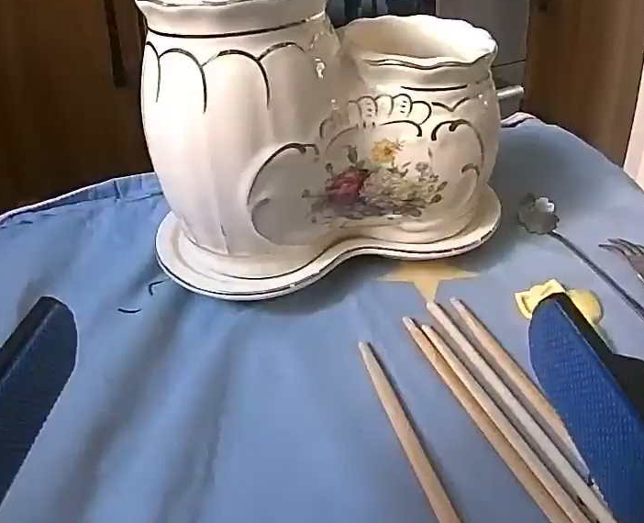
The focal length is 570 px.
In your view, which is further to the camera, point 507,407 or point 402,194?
point 402,194

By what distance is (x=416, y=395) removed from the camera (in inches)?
9.16

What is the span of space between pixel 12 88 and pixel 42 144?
0.070m

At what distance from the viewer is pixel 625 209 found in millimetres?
332

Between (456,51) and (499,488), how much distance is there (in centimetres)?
20.5

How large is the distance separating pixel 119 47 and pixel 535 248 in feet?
1.418

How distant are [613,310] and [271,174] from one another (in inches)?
7.34

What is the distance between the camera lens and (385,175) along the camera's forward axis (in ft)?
0.821

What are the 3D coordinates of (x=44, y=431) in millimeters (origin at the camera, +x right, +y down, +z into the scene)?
(-110, 74, 204)

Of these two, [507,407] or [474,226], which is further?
[474,226]

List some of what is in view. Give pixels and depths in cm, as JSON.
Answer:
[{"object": "white ceramic double-pot utensil holder", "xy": [319, 121], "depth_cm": 22.1}, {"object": "blue cloth", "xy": [214, 465], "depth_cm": 20.5}]

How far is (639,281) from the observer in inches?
11.02

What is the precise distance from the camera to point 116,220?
0.321 metres

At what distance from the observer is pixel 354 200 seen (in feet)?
0.846

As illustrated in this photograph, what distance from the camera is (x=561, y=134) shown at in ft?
1.358

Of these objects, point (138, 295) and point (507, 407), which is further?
point (138, 295)

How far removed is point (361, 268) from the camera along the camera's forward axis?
0.981 ft

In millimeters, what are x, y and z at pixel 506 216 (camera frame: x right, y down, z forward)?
(114, -25, 335)
